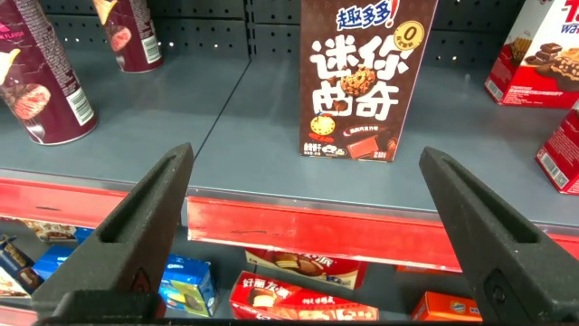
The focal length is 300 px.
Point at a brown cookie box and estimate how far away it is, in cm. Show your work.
Location: (367, 77)
Opposite edges: (301, 78), (415, 80)
Apparent size = sqrt((415 - 301)^2 + (80 - 78)^2) = 114 px
Real size ≈ 8.3 cm
Distance from the camera = focal length * real size / apparent size = 300 * 8.3 / 114 = 21.8 cm
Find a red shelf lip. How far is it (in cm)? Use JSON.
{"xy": [363, 230], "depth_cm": 23.2}
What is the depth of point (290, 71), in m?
0.411
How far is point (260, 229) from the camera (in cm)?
24.3
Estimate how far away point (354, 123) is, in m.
0.247
